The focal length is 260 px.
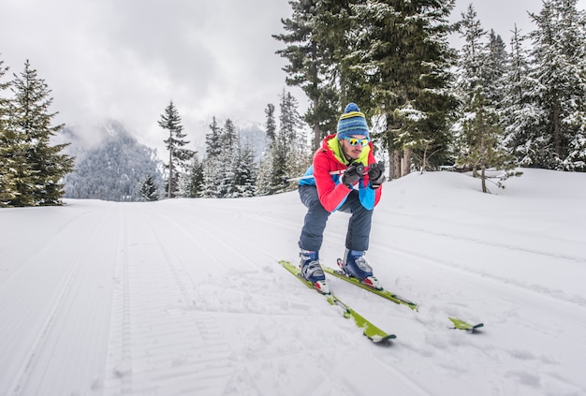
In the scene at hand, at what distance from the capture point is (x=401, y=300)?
2.23 metres

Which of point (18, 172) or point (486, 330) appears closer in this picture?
point (486, 330)

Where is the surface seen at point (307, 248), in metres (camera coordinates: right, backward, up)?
(0.15, -2.81, -0.54)

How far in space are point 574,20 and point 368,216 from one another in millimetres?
26218

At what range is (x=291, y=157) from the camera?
3319 cm

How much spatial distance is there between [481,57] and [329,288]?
80.5 feet

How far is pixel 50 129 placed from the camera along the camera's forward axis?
54.7 ft

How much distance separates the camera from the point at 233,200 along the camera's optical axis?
52.5ft

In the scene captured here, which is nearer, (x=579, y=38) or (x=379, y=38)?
(x=379, y=38)

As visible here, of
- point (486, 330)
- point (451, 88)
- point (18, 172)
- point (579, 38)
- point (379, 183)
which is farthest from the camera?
point (579, 38)

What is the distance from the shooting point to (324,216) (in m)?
2.76

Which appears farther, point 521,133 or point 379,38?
point 521,133

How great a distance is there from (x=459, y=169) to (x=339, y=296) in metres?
17.0

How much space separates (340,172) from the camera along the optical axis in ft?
8.67

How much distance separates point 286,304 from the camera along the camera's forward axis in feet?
7.15

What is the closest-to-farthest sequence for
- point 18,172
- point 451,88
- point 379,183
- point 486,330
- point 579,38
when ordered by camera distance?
point 486,330, point 379,183, point 451,88, point 18,172, point 579,38

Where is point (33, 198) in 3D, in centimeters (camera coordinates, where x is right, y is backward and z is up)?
(-1416, -1443, -5)

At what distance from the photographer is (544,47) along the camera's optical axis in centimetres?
1773

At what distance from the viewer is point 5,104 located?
38.3ft

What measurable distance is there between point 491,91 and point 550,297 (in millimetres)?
27053

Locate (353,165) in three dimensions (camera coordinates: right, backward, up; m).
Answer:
(0.54, -2.37, 0.29)

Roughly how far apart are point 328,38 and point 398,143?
6.74 m

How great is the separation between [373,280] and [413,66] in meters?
10.7
